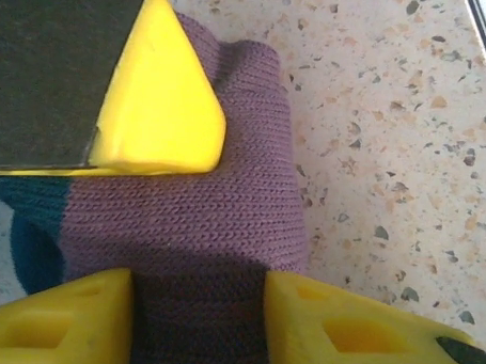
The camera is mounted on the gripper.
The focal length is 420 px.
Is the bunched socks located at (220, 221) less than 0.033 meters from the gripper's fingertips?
Yes
